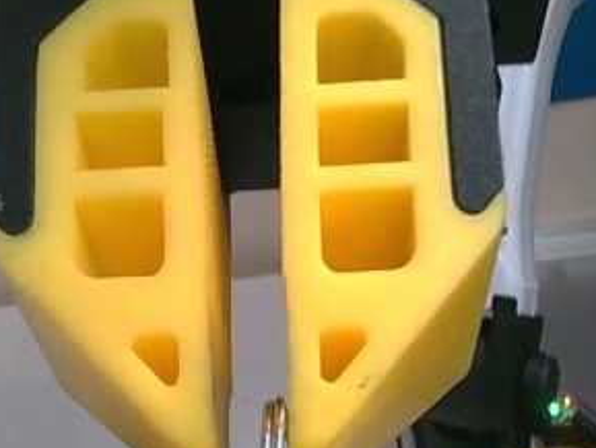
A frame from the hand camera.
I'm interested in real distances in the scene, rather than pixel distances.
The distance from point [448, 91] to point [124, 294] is 4.5 cm.
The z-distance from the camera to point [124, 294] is 9.1 cm.
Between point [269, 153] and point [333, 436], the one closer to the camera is point [333, 436].
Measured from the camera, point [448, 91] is 9.9 cm away.
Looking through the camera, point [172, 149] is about 9.7 cm away.
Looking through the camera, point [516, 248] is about 42.4 cm away.
